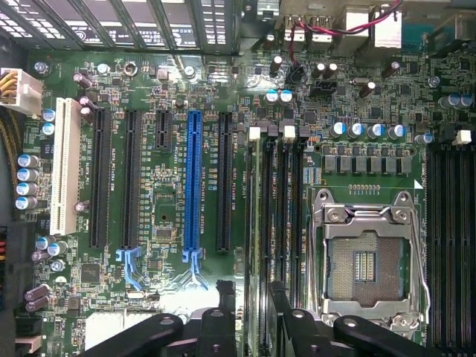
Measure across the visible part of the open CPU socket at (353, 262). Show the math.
Physical size ≈ 7.5 cm
Edges: (311, 261), (423, 264)
Size in pixels = √((423 - 311)² + (264 - 261)²) = 112 px
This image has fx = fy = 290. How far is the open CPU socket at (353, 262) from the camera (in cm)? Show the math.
Depth = focal length · physical size / size in pixels = 290 · 7.5 / 112 = 19.4 cm
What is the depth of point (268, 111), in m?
0.20
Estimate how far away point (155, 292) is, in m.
0.19
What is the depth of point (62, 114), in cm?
18.3
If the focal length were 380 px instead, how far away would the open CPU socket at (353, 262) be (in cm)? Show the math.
Depth = focal length · physical size / size in pixels = 380 · 7.5 / 112 = 25.4 cm
